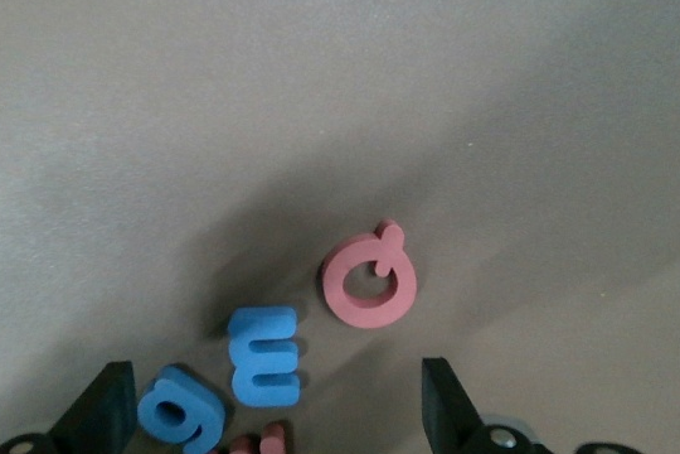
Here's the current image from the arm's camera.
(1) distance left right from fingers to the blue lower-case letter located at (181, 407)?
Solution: 0.038 metres left.
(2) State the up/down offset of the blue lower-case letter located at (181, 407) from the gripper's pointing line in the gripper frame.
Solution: 0.025 metres down.
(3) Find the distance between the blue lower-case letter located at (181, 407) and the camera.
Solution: 0.184 metres.
